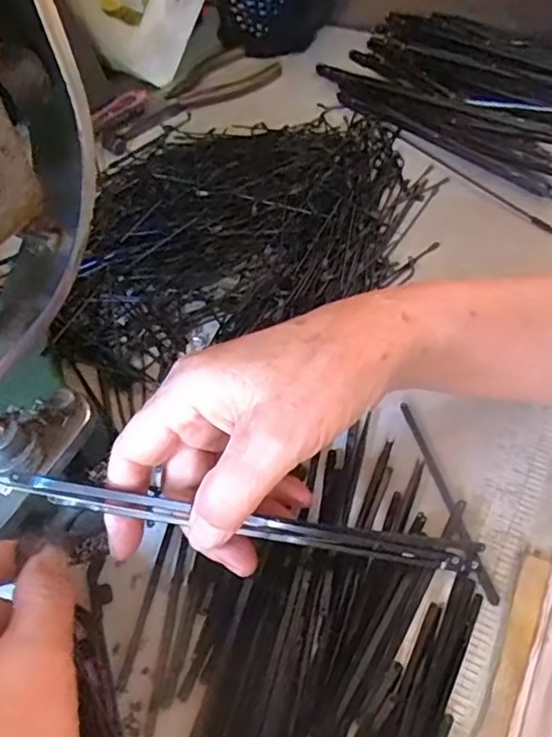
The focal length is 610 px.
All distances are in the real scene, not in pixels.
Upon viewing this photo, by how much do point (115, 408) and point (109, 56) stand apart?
334 mm

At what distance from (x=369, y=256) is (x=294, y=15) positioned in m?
0.277

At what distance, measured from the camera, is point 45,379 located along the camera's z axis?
0.308 meters

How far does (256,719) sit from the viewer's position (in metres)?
0.222

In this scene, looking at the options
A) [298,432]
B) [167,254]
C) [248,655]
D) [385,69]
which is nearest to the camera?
[298,432]

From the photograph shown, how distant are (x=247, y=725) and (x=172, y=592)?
6.1cm

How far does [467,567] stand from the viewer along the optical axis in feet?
0.813

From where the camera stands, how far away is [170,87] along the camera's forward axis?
0.513 metres

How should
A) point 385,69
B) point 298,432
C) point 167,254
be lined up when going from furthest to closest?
1. point 385,69
2. point 167,254
3. point 298,432

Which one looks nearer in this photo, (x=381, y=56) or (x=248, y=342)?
(x=248, y=342)

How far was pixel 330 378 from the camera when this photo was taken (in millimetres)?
215

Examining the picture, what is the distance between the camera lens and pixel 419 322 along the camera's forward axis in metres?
0.229

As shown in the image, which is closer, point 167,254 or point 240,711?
point 240,711

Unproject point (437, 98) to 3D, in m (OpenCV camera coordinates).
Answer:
(0.124, -0.206, 0.469)

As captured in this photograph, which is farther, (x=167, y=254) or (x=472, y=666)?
(x=167, y=254)

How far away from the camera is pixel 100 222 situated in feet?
1.275

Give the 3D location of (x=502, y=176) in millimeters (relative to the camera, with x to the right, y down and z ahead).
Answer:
(150, -127, 404)

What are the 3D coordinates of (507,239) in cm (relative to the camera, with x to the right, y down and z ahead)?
(14.2, -7.9, 37.6)

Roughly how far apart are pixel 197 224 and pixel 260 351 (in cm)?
18.1

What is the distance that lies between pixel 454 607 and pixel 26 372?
226 mm

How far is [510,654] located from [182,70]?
500mm

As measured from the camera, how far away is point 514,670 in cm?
22.6

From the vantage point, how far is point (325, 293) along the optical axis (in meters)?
0.353
